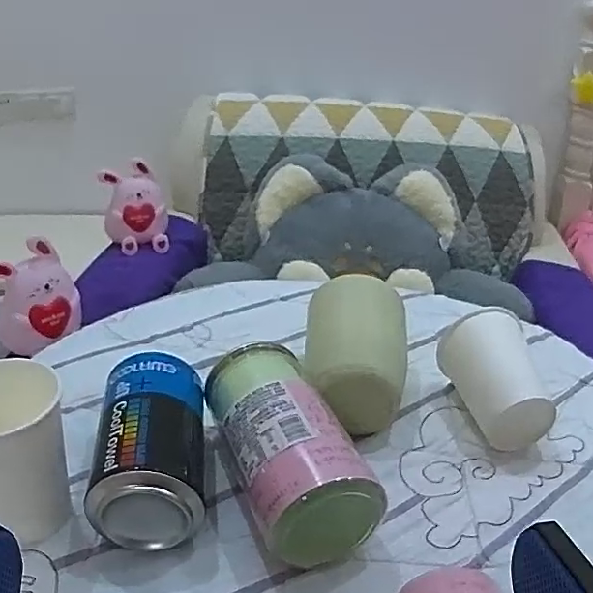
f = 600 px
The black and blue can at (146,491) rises six centimetres from the table.
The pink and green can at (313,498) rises six centimetres from the table.
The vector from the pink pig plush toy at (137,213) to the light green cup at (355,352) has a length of seventy-two centimetres.
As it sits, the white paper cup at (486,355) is six centimetres tall.
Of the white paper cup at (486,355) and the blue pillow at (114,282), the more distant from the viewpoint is the blue pillow.
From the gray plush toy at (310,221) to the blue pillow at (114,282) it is thirty-six centimetres.
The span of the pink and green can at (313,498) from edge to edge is six centimetres.
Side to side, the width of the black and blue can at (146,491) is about six centimetres.
